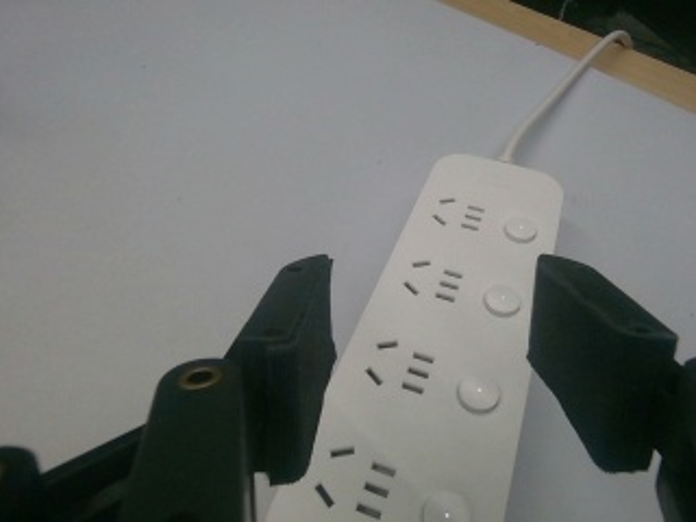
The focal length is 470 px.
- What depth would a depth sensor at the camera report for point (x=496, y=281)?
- 19.2 centimeters
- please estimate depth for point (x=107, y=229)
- 26.1 centimeters
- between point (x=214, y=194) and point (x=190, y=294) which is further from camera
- point (x=214, y=194)
